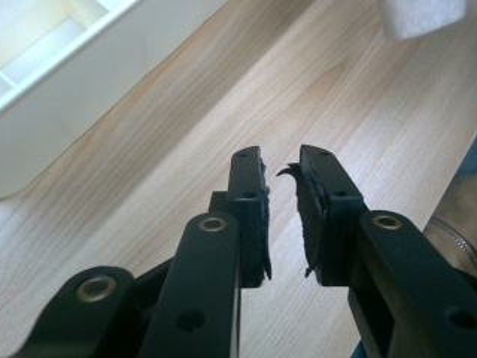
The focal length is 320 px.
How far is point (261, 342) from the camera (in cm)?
19.0
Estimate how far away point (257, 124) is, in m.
0.218
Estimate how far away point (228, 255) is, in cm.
6.5
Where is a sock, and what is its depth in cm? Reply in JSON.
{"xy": [418, 15], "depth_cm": 17.0}
